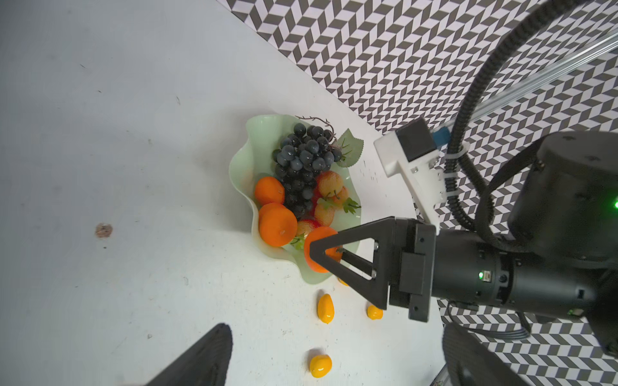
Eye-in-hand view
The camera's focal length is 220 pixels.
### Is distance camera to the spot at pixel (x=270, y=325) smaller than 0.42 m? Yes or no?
Yes.

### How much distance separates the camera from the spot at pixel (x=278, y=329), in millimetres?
Around 278 mm.

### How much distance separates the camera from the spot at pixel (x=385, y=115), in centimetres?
The depth is 69.9 cm.

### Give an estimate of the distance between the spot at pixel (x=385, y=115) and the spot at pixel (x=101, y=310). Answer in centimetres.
Roughly 73.4 cm in a straight line.

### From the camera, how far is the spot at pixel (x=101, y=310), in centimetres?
17.1 cm, roughly.

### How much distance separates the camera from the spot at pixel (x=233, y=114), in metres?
I'd say 0.316 m.

